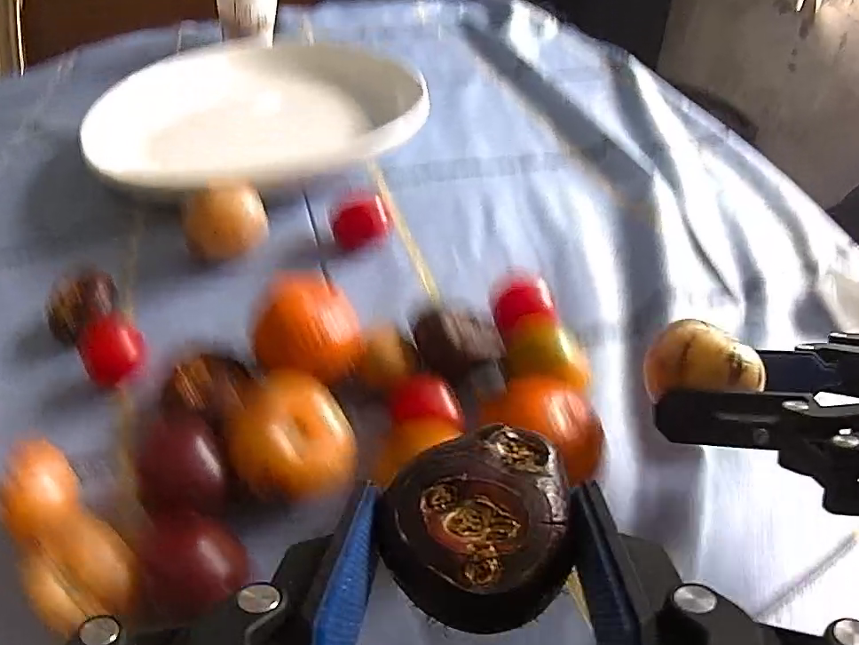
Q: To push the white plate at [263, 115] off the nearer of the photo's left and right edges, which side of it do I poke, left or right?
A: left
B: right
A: B
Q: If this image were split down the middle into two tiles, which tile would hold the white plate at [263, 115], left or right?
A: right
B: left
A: B
